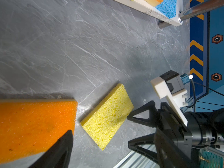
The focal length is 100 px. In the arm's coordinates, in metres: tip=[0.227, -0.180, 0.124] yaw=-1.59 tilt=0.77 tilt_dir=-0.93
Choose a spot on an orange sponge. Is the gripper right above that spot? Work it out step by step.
Orange sponge: at (24, 127)
Where the gripper would land: (76, 107)
Error right in the picture ≈ -0.071 m
Error up in the picture ≈ -0.006 m
Picture right, in the arm's axes = (cos(yaw), sin(yaw)) = (cos(-1.59), sin(-1.59)) = (-0.019, -1.000)
Picture up, in the arm's axes = (-sin(yaw), cos(yaw)) = (1.000, -0.019)
Move = error right × picture right + error up × picture up = -0.071 × (-0.019, -1.000) + (-0.006) × (1.000, -0.019) = (-0.005, 0.071) m
New position = tip + move = (0.227, -0.180) + (-0.005, 0.071) = (0.222, -0.109) m
Length of the move = √((-0.005)² + 0.071²) = 0.071 m
Lined up (within 0.02 m)? 0.071 ≥ 0.02, so no
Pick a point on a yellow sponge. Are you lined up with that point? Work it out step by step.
Yellow sponge: at (107, 119)
Where the gripper would land: (76, 107)
Error right in the picture ≈ 0.064 m
Error up in the picture ≈ -0.034 m
Picture right, in the arm's axes = (cos(yaw), sin(yaw)) = (cos(-1.59), sin(-1.59)) = (-0.019, -1.000)
Picture up, in the arm's axes = (-sin(yaw), cos(yaw)) = (1.000, -0.019)
Move = error right × picture right + error up × picture up = 0.064 × (-0.019, -1.000) + (-0.034) × (1.000, -0.019) = (-0.035, -0.063) m
New position = tip + move = (0.227, -0.180) + (-0.035, -0.063) = (0.192, -0.243) m
Length of the move = √((-0.035)² + (-0.063)²) = 0.072 m
Lined up (within 0.02 m)? 0.072 ≥ 0.02, so no
